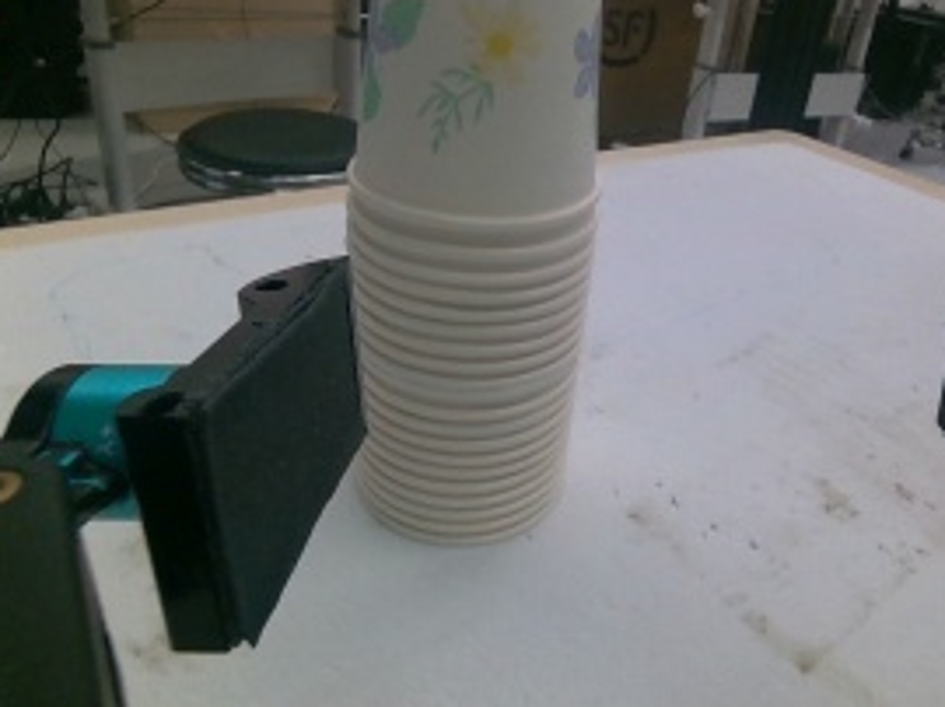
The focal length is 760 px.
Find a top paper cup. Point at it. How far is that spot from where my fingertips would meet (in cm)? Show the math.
Where the fingertips would meet: pixel (649, 343), depth ≈ 11.4 cm
Top paper cup: pixel (484, 26), depth ≈ 17.1 cm
Ahead = object depth - fingertip depth = 17.1 - 11.4 = 5.7 cm
Right of the fingertips ≈ -3.2 cm
Down from the fingertips ≈ -6.8 cm
Distance = √(ahead² + right² + down²) = √(5.7² + (-3.2)² + (-6.8)²) = 9.4 cm
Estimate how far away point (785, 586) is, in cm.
24.0
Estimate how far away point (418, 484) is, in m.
0.228
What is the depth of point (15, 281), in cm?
33.9
